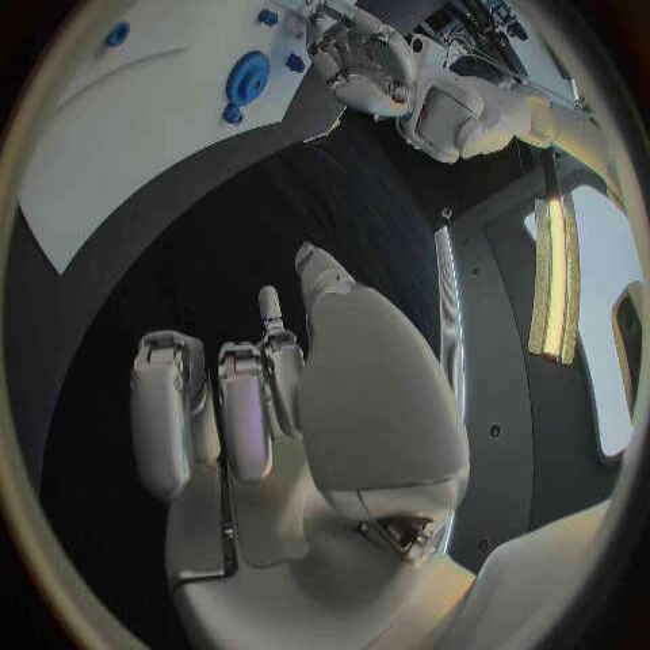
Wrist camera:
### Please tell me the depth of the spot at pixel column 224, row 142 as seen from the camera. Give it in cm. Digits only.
19.7

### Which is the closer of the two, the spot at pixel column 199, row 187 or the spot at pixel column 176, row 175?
spot at pixel column 176, row 175

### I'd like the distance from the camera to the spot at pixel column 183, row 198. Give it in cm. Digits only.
20.6

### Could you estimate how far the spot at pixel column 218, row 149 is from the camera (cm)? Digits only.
19.8

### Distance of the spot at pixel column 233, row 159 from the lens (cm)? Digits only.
25.2

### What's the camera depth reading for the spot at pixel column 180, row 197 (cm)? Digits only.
19.8

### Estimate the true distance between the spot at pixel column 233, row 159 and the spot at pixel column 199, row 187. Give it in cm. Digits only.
7.5

